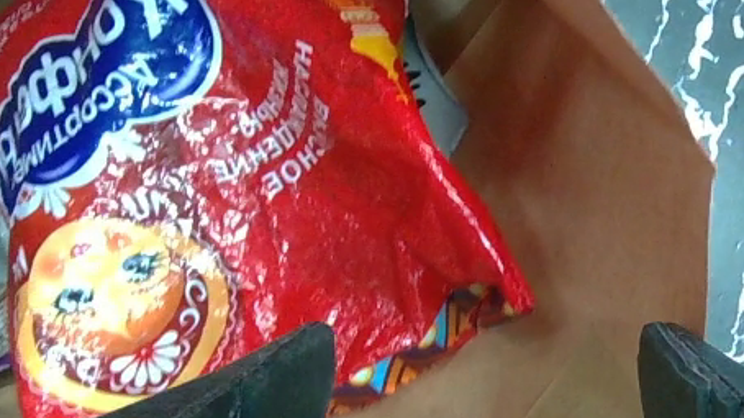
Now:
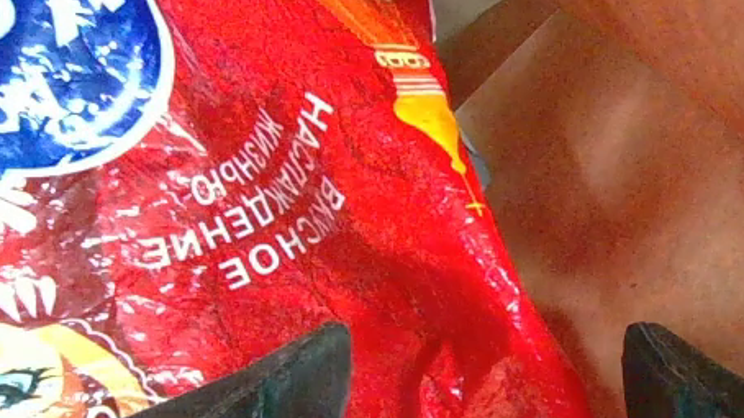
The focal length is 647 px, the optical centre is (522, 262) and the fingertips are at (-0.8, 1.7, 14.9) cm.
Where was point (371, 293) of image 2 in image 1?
[361, 184]
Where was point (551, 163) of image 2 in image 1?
[502, 94]
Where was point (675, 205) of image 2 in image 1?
[569, 102]
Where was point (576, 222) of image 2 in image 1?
[518, 128]
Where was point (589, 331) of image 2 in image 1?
[529, 203]
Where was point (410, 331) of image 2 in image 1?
[388, 206]
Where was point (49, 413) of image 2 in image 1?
[162, 285]
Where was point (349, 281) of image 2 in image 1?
[346, 177]
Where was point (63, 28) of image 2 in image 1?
[152, 27]
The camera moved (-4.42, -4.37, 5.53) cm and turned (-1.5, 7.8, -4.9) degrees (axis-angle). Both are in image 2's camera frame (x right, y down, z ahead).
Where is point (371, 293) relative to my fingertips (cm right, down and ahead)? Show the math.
In image 1: (361, 184)
Lens distortion: small
Corrected for the turn = (361, 184) rotated by (1.5, -7.8, 4.9) degrees = (271, 145)
Shift in y = 145 − 293 = -148 px
Pixels from centre = 145 − 262 = -117 px
Depth = (focal length × move down − pixels from centre × move ahead) / shift = (647 × (-4.37) − (-117) × 5.53) / (-148) = (-2827.39 − (-647.01)) / (-148) = -2180.38 / (-148) = 14.7 cm
Right of the camera = (x − centre x) × depth / focal length = (371 − 522) × 14.7 / 647 = -3.4 cm
Down from the camera = (y − centre y) × depth / focal length = (293 − 262) × 14.7 / 647 = 0.7 cm
From the fingertips = (right, down, depth) − fingertips = (-3.4, 0.7, 14.7) − (-0.8, 1.7, 14.9) = (-2.6, -1.0, -0.2) cm
Would the fingertips close on that exact spot? maybe
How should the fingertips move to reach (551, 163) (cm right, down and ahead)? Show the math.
In image 1: (502, 94)
Lens distortion: small
Corrected for the turn = (502, 94) rotated by (1.5, -7.8, 4.9) degrees = (428, 69)
Shift in x = 428 − 551 = -123 px
Pixels from centre = 428 − 522 = -94 px
Depth = (focal length × move right − pixels from centre × move ahead) / shift = (647 × (-4.42) − (-94) × 5.53) / (-123) = (-2859.74 − (-519.82)) / (-123) = -2339.92 / (-123) = 19.0 cm
Right of the camera = (x − centre x) × depth / focal length = (551 − 522) × 19.0 / 647 = 0.9 cm
Down from the camera = (y − centre y) × depth / focal length = (163 − 262) × 19.0 / 647 = -2.9 cm
From the fingertips = (right, down, depth) − fingertips = (0.9, -2.9, 19.0) − (-0.8, 1.7, 14.9) = (1.7, -4.6, 4.1) cm
Would the fingertips close on that exact spot? no
